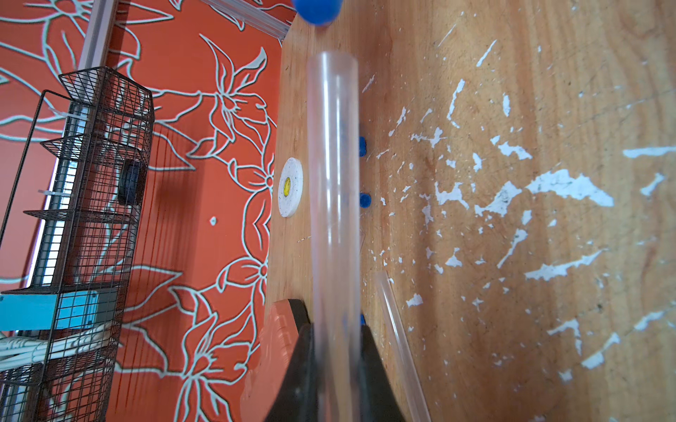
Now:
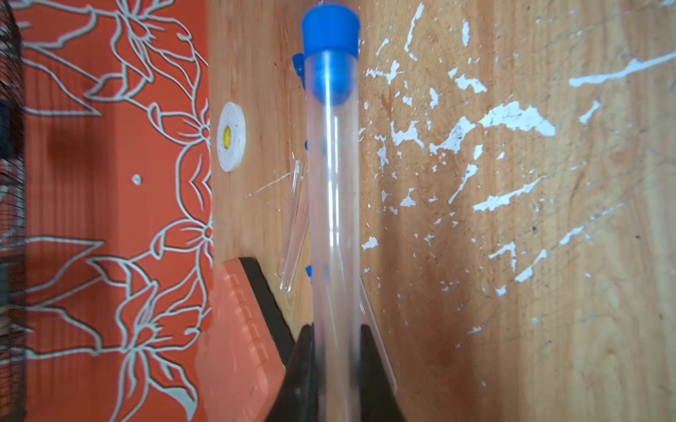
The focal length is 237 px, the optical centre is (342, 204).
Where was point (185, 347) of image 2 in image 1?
[233, 383]
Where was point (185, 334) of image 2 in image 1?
[234, 369]
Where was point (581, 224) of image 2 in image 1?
[660, 308]
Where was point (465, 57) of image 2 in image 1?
[508, 126]
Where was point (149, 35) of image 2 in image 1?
[236, 107]
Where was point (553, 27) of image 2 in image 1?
[598, 100]
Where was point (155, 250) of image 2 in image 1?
[219, 283]
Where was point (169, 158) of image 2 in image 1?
[239, 203]
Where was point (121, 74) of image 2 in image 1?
[213, 137]
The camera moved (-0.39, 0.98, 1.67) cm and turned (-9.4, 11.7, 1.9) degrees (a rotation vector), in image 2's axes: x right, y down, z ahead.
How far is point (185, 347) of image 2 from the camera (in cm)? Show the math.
Match in image 1: (233, 383)
Lens distortion: small, but non-square pixels can throw off triangulation
Estimated depth: about 54.5 cm
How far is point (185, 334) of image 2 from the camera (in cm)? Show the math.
Match in image 1: (234, 369)
Lens distortion: small, but non-square pixels can throw off triangulation
Estimated depth: about 54.6 cm
